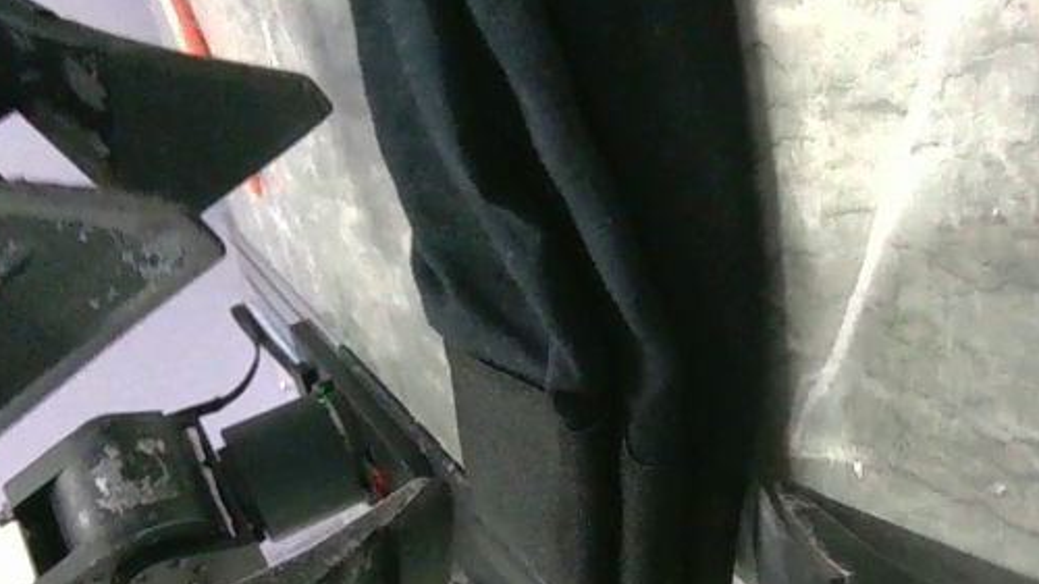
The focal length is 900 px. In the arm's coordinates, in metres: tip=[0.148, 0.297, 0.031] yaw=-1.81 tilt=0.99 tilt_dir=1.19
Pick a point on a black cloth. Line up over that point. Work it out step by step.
Black cloth: at (543, 7)
Going straight down, the gripper lands at: (634, 488)
Gap right in the image ≈ -0.025 m
Gap up in the image ≈ 0.071 m
Image right, in the arm's axes = (cos(yaw), sin(yaw)) = (cos(-1.81), sin(-1.81)) = (-0.237, -0.972)
Image up, in the arm's axes = (-sin(yaw), cos(yaw)) = (0.972, -0.237)
Move = gap right · image right + gap up · image up = -0.025 · (-0.237, -0.972) + 0.071 · (0.972, -0.237) = (0.075, 0.007) m
Goal = tip + move = (0.148, 0.297) + (0.075, 0.007) = (0.223, 0.304) m
Length of the move = √(0.075² + 0.007²) = 0.075 m
Lined up before moving (within 0.02 m)? 0.075 ≥ 0.02, so no
